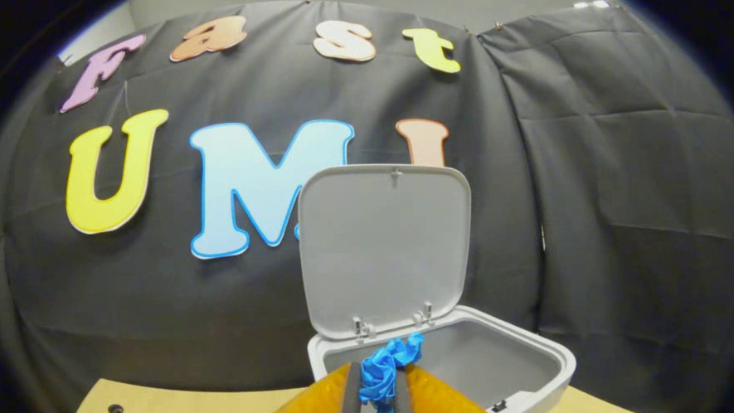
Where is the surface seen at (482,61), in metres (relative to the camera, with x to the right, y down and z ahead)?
(0.408, -0.626, 0.773)

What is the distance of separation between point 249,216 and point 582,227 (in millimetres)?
869

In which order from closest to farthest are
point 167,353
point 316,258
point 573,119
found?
point 316,258
point 167,353
point 573,119

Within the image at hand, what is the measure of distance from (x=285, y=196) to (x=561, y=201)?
75.2 centimetres

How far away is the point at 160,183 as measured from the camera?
444mm

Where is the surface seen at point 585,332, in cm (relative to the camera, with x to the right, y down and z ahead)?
(62.9, 36.7, 47.4)

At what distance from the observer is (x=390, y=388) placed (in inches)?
3.78

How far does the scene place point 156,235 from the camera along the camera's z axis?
428mm

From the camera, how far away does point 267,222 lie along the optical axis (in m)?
0.52

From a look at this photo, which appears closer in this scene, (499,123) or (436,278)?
(436,278)

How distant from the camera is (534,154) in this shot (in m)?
0.71

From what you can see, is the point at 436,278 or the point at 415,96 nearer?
the point at 436,278

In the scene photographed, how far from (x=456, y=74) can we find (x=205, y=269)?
0.96 meters

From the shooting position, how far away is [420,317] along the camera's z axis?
28.5 centimetres

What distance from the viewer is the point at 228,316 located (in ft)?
1.48

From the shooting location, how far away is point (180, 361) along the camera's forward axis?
0.39 m

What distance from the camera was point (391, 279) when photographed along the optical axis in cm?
27.9

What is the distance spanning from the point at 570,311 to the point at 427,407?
2.474ft

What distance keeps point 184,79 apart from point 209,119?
0.601ft

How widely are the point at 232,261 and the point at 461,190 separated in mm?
445

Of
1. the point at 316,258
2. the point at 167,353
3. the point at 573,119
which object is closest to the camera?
the point at 316,258

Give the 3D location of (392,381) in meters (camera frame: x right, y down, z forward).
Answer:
(0.012, 0.093, 0.099)

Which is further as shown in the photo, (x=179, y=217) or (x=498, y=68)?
(x=498, y=68)
